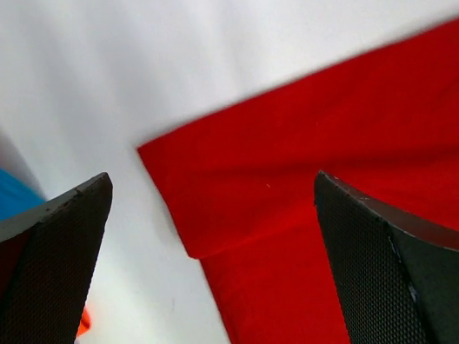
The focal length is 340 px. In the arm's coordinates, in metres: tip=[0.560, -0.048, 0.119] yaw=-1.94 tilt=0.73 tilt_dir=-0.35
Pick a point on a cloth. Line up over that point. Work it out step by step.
Cloth: pixel (392, 120)
Where the gripper would land: (216, 141)
Gap right in the picture: about 0.128 m
Gap up in the picture: about 0.014 m
Picture right, in the arm's axes = (cos(yaw), sin(yaw)) = (cos(-1.94), sin(-1.94)) = (-0.361, -0.933)
Picture up, in the arm's axes = (-sin(yaw), cos(yaw)) = (0.933, -0.361)
Move = gap right * picture right + gap up * picture up = 0.128 * (-0.361, -0.933) + 0.014 * (0.933, -0.361) = (-0.033, -0.124) m
Goal = tip + move = (0.560, -0.048) + (-0.033, -0.124) = (0.527, -0.172) m
Distance to move = sqrt((-0.033)^2 + (-0.124)^2) = 0.128 m
Lined up already (within 0.02 m)? 0.128 >= 0.02, so no
